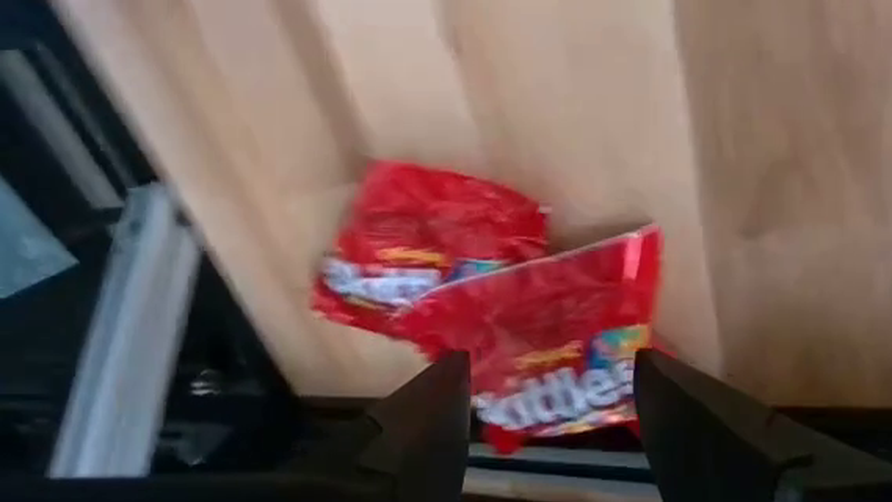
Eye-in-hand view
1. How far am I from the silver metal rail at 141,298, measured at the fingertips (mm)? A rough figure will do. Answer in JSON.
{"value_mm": 166}
